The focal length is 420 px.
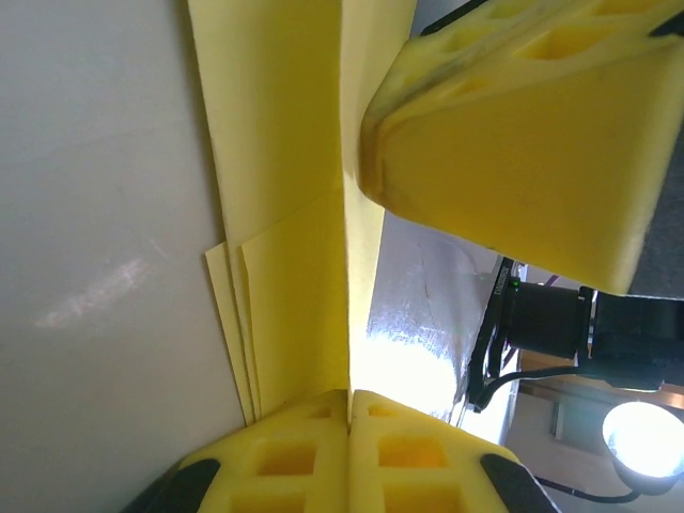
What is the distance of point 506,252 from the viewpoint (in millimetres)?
63

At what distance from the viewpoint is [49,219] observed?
0.04m

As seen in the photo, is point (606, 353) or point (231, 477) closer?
point (231, 477)

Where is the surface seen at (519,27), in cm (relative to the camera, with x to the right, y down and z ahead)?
(2.9, -3.8, 6.9)

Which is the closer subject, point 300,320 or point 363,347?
point 300,320

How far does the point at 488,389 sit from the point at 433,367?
0.482 feet

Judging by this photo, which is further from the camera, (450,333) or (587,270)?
(450,333)

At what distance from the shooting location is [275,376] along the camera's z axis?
8.3cm

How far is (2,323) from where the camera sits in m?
0.04

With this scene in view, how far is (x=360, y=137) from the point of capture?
0.07 m

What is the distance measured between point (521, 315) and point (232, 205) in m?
0.35

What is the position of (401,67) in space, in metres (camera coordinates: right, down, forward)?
(0.011, -0.035, 0.077)

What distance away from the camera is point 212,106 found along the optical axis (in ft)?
0.20

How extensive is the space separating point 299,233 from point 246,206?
0.01 meters

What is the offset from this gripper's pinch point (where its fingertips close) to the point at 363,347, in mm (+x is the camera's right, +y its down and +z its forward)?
(5, -7, 32)

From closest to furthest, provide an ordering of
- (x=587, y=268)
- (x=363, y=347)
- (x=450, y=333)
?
(x=587, y=268) → (x=363, y=347) → (x=450, y=333)

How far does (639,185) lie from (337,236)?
0.178 feet

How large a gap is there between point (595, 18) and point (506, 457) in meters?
0.07

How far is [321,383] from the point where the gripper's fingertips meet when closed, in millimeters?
9

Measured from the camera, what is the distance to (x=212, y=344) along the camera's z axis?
0.222 feet

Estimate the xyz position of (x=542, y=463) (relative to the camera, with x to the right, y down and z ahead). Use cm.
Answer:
(111.1, 115.3, 231.4)

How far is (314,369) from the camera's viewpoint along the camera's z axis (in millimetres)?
93

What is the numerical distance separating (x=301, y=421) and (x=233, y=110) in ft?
0.18

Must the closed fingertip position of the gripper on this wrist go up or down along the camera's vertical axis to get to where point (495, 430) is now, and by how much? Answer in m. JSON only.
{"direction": "down", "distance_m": 0.214}

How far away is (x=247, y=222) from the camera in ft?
0.23

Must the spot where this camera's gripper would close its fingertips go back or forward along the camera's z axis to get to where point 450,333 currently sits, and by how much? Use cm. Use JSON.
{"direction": "forward", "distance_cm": 14.1}

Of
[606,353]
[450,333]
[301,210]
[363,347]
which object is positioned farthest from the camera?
[606,353]
